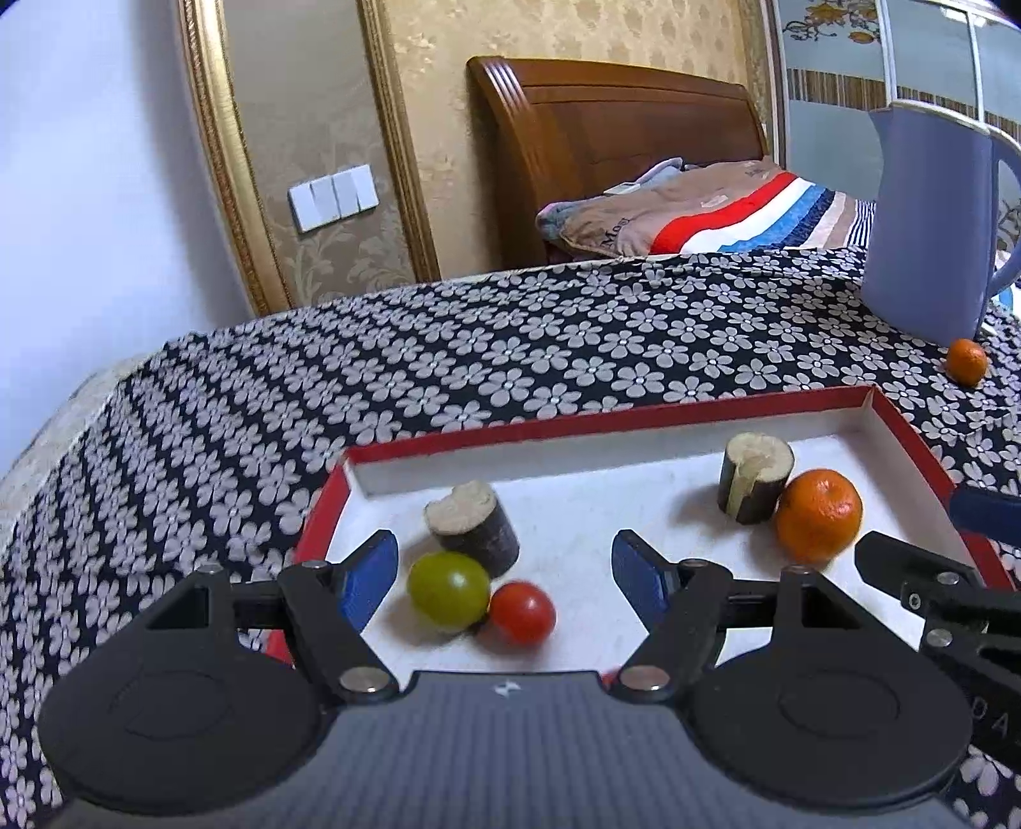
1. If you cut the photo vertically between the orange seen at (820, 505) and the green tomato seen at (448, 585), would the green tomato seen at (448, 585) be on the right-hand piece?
no
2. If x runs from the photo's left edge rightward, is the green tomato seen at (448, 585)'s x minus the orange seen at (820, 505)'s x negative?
yes
